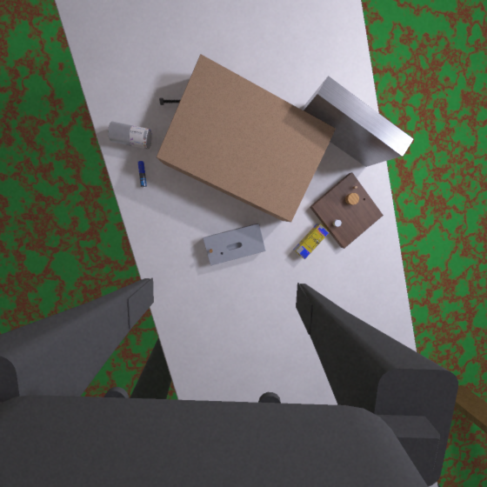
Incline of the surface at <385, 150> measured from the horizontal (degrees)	90 degrees
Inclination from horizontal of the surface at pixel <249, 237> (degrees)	0 degrees
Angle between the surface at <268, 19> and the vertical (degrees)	90 degrees
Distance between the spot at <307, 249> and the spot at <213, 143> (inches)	10.0 in
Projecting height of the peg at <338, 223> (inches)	0.4 in
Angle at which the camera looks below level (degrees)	81 degrees
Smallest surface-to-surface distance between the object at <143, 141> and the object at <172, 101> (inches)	1.9 in
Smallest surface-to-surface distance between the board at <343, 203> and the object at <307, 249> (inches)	0.2 in
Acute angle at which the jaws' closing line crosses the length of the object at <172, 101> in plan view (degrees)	4 degrees
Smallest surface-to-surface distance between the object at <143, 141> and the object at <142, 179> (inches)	0.8 in
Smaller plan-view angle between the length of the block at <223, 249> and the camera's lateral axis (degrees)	14 degrees
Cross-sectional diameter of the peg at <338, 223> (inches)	0.5 in
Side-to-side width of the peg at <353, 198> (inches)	0.8 in
